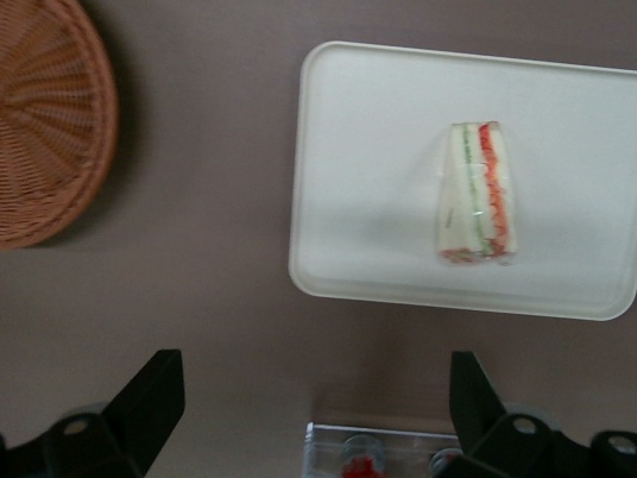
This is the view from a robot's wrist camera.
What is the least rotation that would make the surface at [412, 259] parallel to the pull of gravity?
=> 89°.
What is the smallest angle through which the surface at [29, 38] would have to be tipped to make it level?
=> 3°.
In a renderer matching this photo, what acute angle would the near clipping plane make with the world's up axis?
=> 73°.
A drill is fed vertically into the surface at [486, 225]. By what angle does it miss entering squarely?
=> 23°.
